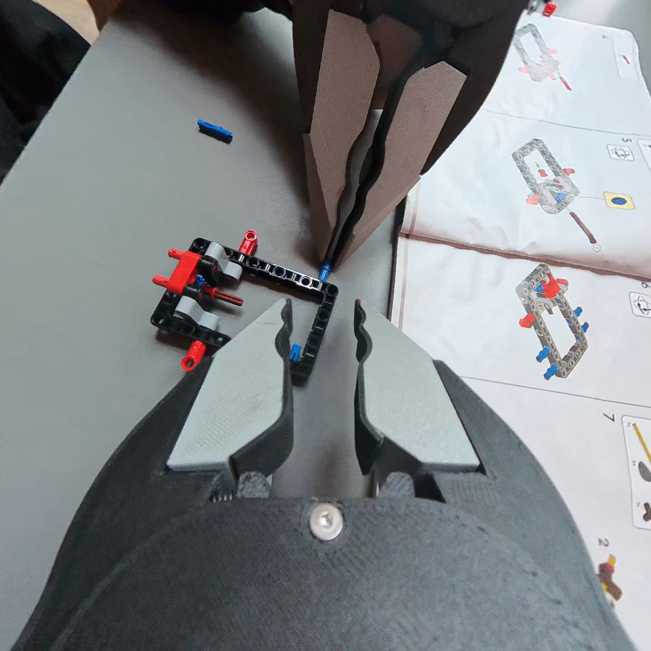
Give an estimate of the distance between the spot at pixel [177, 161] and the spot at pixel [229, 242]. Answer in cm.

7.0 cm

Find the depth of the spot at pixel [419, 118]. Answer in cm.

12.9 cm

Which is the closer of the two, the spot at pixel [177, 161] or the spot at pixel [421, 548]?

The spot at pixel [421, 548]

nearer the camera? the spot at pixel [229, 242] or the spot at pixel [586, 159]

The spot at pixel [229, 242]

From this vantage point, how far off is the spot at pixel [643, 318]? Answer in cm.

17.4 cm

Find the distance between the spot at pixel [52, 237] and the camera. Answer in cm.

16.5 cm

